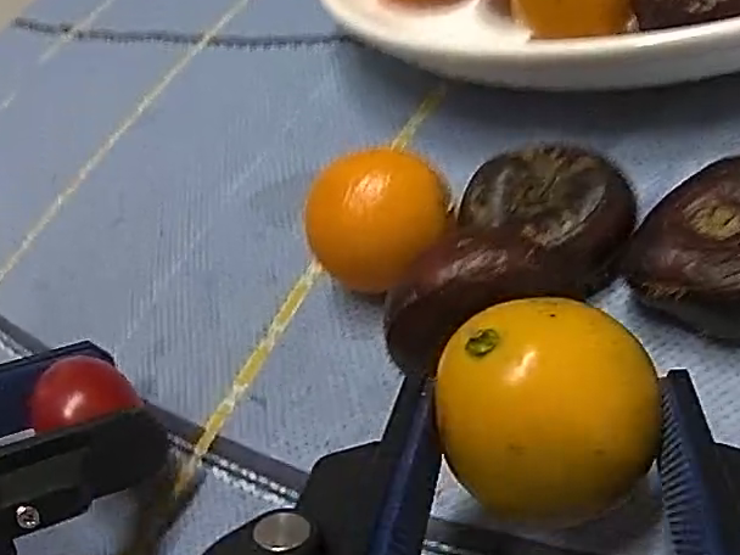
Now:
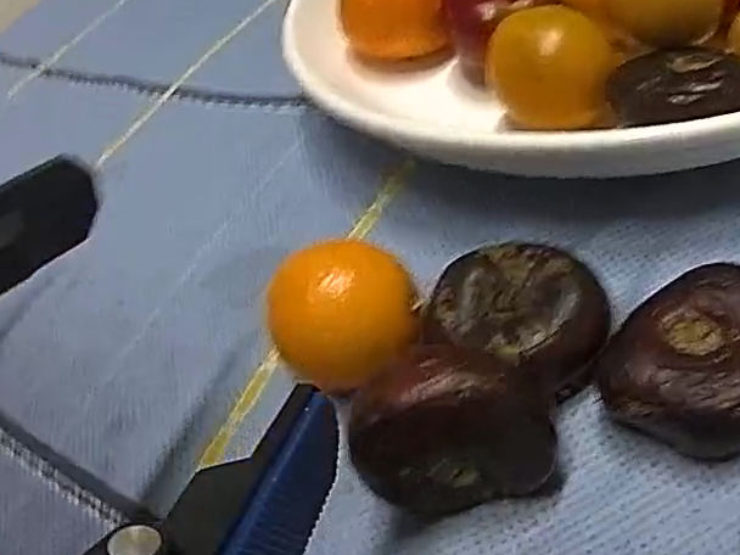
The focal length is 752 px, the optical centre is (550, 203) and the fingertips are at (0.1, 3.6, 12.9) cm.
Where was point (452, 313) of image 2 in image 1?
[483, 209]
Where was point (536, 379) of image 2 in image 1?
[566, 266]
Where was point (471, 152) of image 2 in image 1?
[500, 66]
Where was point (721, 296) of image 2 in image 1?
out of view
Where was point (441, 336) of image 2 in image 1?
[473, 231]
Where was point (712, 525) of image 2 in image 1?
[739, 406]
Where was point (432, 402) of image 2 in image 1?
[468, 277]
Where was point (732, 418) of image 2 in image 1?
out of view
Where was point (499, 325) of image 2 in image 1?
[529, 218]
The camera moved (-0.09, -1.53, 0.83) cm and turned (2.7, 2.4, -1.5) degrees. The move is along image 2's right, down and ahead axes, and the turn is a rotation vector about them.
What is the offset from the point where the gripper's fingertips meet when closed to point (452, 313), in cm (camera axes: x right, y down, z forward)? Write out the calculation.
Same point in image 1: (483, 209)
Lens distortion: small
Corrected for the turn = (483, 209) rotated by (-2.7, -2.4, 1.5) degrees = (450, 242)
Shift in y = 242 − 313 = -71 px
Pixels from centre = 242 − 203 = 39 px
Depth = (focal length × move down − pixels from centre × move ahead) / shift = (752 × (-1.53) − 39 × 0.83) / (-71) = (-1150.56 − 32.37) / (-71) = -1182.93 / (-71) = 16.7 cm
Right of the camera = (x − centre x) × depth / focal length = (452 − 550) × 16.7 / 752 = -2.2 cm
Down from the camera = (y − centre y) × depth / focal length = (313 − 203) × 16.7 / 752 = 2.4 cm
From the fingertips = (right, down, depth) − fingertips = (-2.2, 2.4, 16.7) − (0.1, 3.6, 12.9) = (-2.3, -1.2, 3.8) cm
If I closed now, would that point be between the fingertips? no
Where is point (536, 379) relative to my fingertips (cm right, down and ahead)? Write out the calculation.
Same point in image 1: (566, 266)
Lens distortion: small
Corrected for the turn = (566, 266) rotated by (-2.7, -2.4, 1.5) degrees = (532, 302)
Shift in y = 302 − 379 = -77 px
Pixels from centre = 302 − 203 = 99 px
Depth = (focal length × move down − pixels from centre × move ahead) / shift = (752 × (-1.53) − 99 × 0.83) / (-77) = (-1150.56 − 82.17) / (-77) = -1232.73 / (-77) = 16.0 cm
Right of the camera = (x − centre x) × depth / focal length = (536 − 550) × 16.0 / 752 = -0.3 cm
Down from the camera = (y − centre y) × depth / focal length = (379 − 203) × 16.0 / 752 = 3.7 cm
From the fingertips = (right, down, depth) − fingertips = (-0.3, 3.7, 16.0) − (0.1, 3.6, 12.9) = (-0.4, 0.1, 3.1) cm
If I closed now, would that point be between the fingertips? no
